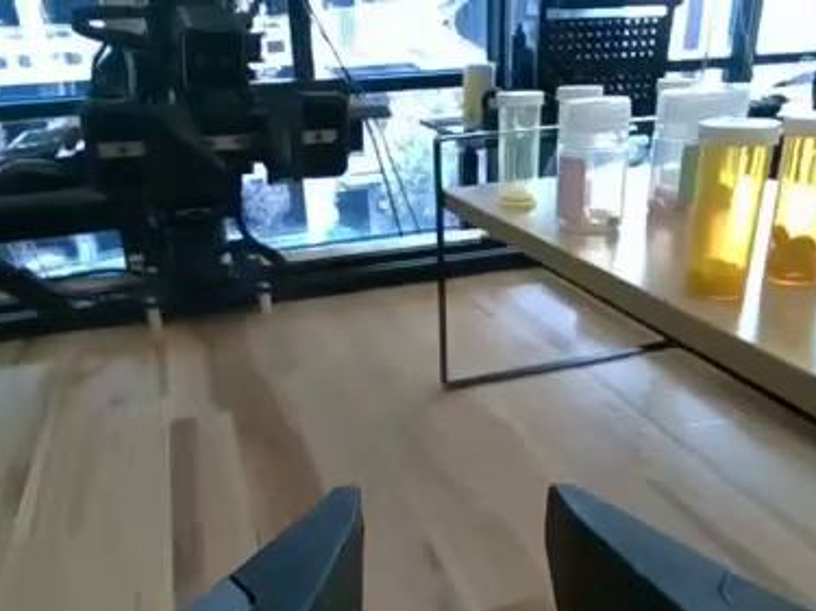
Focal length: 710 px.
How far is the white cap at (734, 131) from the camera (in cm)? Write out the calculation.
Actual size ≈ 2.5 cm
Endpoints: (699, 131), (780, 131)
Apparent size = 780 - 699 = 81 px
Depth = focal length * actual size / apparent size = 710 * 2.5 / 81 = 21.9 cm
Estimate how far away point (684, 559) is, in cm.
7.8
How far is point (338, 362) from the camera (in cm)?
58.3
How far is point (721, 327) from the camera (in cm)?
24.0
